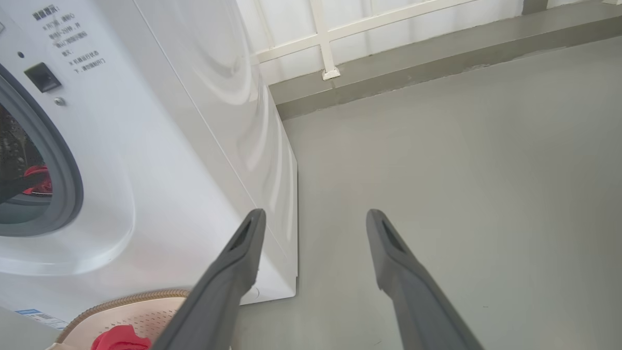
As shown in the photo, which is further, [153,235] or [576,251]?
[576,251]

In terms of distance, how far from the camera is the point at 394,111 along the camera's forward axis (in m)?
0.93

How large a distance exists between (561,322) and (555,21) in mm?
1119

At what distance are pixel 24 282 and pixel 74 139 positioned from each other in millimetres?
358

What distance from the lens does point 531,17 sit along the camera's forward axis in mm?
1017

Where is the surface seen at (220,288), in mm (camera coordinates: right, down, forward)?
(-25, 32, 68)

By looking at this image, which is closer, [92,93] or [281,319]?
[92,93]

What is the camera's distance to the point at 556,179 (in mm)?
526

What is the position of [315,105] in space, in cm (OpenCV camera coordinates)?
(1.6, -29.0, 109.1)

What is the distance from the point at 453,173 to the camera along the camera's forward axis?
0.62 meters

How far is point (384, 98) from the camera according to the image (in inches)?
40.12

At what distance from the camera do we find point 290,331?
445 millimetres

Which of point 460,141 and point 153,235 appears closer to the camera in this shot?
point 153,235

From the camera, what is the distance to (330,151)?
0.85 metres

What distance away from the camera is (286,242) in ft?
1.61

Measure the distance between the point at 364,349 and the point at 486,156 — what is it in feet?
1.76

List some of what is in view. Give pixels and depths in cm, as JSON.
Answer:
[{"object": "low white railing", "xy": [325, 46], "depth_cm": 108.2}, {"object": "basket", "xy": [131, 306], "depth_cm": 42.1}]

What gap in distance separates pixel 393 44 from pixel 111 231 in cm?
124.4
